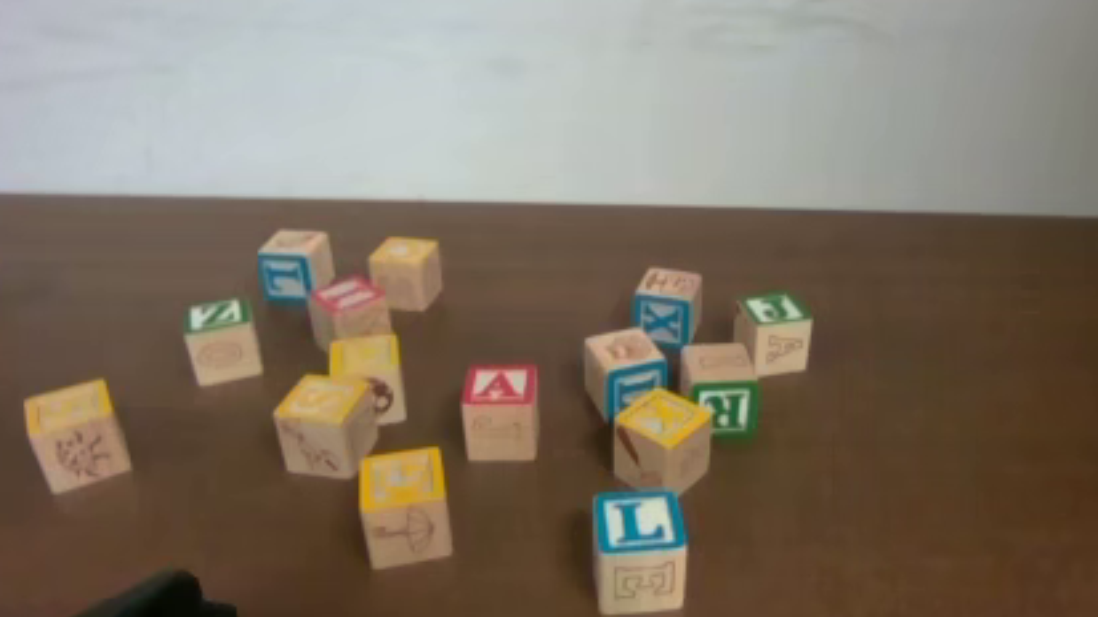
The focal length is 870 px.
> Does the cube at pixel <636, 519> come in wider than 18 millimetres?
A. Yes B. No
A.
> What displacement of the yellow block at pixel <402, 480>, in camera-frame left/right, up/down and forward/back, would make it coincide with the cube at pixel <636, 519>?
A. left by 87 millimetres, then down by 10 millimetres, then back by 18 millimetres B. right by 87 millimetres, then down by 10 millimetres, then back by 18 millimetres
B.
